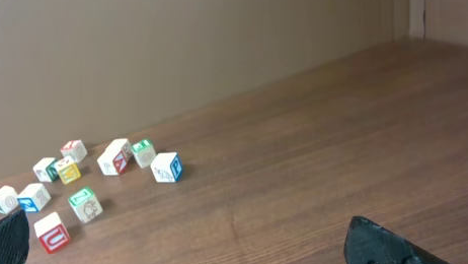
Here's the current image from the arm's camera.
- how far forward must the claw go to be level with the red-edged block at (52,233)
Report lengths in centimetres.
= 22.6
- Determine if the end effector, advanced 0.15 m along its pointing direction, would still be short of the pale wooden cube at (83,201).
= Yes
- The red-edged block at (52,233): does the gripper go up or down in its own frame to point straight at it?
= down
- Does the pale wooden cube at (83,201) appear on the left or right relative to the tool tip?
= left
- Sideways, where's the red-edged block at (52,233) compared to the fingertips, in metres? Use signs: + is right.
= -0.165
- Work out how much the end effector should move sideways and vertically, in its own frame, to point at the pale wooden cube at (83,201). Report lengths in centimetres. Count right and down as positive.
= [-13.7, 21.4]
